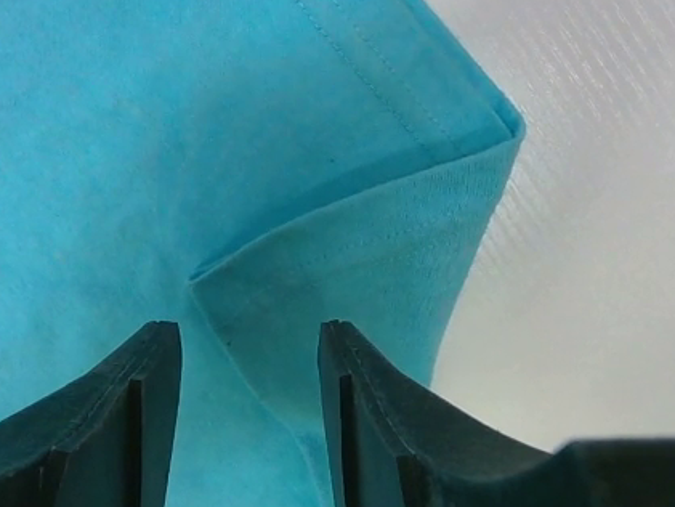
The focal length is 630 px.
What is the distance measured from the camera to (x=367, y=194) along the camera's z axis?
0.15 meters

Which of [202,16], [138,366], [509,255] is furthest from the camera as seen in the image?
[509,255]

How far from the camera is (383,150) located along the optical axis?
157mm

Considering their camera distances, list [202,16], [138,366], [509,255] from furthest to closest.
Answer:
[509,255] → [202,16] → [138,366]

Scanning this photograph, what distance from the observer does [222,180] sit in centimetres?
15.4

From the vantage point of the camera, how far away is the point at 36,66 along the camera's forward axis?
14.2cm

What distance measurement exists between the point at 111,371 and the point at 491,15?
116mm

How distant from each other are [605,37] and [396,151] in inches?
2.20

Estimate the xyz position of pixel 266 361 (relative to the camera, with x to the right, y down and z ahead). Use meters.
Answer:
(-0.019, 0.029, 0.167)

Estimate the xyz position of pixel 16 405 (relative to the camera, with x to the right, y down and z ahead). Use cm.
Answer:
(-8.8, 4.2, 16.4)

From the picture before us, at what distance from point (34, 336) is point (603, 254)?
152 mm

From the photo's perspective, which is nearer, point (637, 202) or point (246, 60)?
point (246, 60)

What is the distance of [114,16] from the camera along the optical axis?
141 mm

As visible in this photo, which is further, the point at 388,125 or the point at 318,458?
the point at 318,458

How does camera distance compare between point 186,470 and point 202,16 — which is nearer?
point 202,16

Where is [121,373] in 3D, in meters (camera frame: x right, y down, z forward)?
(-0.037, 0.020, 0.104)

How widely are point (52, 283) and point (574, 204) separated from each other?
136 mm

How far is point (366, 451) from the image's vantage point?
0.278ft

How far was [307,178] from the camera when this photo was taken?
156mm

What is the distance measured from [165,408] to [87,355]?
5.3cm

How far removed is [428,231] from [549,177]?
1.35 inches

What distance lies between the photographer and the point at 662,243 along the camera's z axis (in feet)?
0.57

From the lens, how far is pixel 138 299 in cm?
16.0
